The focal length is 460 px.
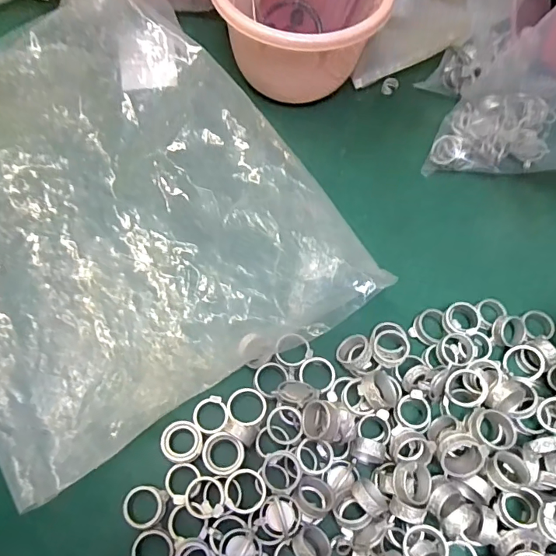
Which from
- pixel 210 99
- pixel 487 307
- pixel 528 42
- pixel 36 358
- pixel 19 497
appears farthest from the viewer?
pixel 528 42

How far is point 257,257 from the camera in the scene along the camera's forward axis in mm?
348

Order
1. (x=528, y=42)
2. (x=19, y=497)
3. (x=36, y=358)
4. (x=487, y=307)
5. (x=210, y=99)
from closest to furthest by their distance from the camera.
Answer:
1. (x=19, y=497)
2. (x=36, y=358)
3. (x=487, y=307)
4. (x=210, y=99)
5. (x=528, y=42)

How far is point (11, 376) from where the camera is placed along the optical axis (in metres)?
0.31

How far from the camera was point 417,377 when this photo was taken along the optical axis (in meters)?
0.32

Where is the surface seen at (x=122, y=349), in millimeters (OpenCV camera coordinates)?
(-116, 54, 330)

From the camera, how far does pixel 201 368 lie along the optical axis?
319mm

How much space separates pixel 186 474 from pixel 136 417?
0.169 feet

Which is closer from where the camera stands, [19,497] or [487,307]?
[19,497]

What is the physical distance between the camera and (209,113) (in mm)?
398

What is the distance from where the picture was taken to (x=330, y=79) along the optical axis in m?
0.42

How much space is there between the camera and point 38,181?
38.7 centimetres

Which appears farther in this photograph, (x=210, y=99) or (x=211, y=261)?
(x=210, y=99)

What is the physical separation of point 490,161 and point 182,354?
313 mm

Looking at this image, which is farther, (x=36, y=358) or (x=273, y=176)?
(x=273, y=176)

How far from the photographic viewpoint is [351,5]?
41.9 cm

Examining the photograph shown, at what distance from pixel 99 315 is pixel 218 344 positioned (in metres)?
0.09

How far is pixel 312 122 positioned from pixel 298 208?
0.442 feet

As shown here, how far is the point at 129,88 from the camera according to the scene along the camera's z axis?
0.41 meters

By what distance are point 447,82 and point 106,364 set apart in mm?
404

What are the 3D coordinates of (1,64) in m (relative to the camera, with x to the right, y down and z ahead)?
(-0.253, -0.191, 0.434)

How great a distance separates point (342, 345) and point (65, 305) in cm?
21.2

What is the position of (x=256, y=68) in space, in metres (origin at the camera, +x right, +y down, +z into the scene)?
(-0.020, -0.174, 0.411)
